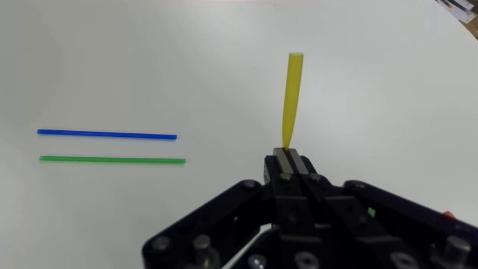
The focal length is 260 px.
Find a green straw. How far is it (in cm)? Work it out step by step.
Location: (112, 160)
Opposite edges: (39, 158), (185, 161)
Size in pixels = √((185 − 39)² + (161 − 158)²) = 146 px
Actual size ≈ 25.0 cm
Depth = focal length × actual size / size in pixels = 260 × 25.0 / 146 = 44.5 cm
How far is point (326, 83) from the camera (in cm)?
49.8
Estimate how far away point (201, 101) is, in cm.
48.3
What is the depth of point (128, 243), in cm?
39.1
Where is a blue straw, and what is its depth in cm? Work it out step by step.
Location: (107, 135)
Opposite edges: (37, 131), (177, 137)
Size in pixels = √((177 − 37)² + (137 − 131)²) = 140 px
Actual size ≈ 25.1 cm
Depth = focal length × actual size / size in pixels = 260 × 25.1 / 140 = 46.6 cm
